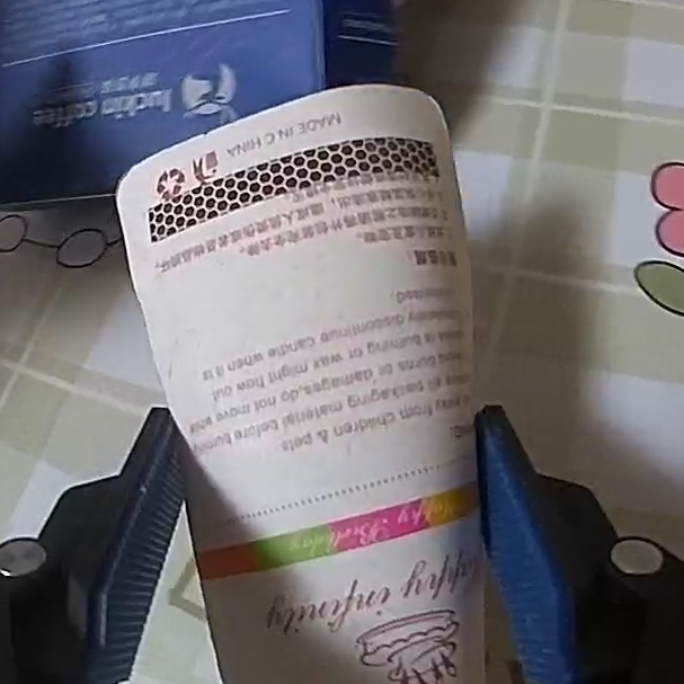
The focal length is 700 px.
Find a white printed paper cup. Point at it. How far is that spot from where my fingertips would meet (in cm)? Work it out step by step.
Where the fingertips would meet: pixel (334, 447), depth ~ 12.9 cm
White printed paper cup: pixel (317, 323), depth ~ 10.6 cm
Ahead = object depth - fingertip depth = 10.6 - 12.9 = -2.3 cm
Right of the fingertips ~ -0.3 cm
Down from the fingertips ~ -2.6 cm
Distance = sqrt(ahead**2 + right**2 + down**2) = sqrt((-2.3)**2 + (-0.3)**2 + (-2.6)**2) = 3.5 cm
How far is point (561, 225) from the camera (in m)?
0.179
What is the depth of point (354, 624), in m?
0.095
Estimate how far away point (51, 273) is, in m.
0.213
